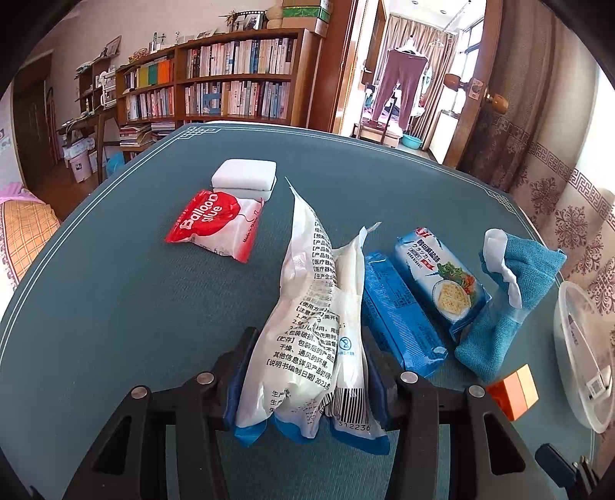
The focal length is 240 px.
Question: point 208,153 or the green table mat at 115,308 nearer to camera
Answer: The green table mat at 115,308 is in front.

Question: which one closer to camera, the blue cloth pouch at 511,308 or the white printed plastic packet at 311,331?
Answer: Going with the white printed plastic packet.

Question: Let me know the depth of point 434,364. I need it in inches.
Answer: 4.8 inches or so.

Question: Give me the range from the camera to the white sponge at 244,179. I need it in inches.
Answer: Roughly 8.3 inches.

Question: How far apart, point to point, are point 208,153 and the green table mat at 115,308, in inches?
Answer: Somewhere around 10.5 inches.

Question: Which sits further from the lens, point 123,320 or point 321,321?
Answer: Point 123,320 is the farther one.

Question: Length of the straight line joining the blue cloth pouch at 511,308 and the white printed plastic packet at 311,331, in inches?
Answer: It's about 5.2 inches.

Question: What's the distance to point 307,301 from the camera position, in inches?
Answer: Point 307,301 sits about 3.8 inches away.

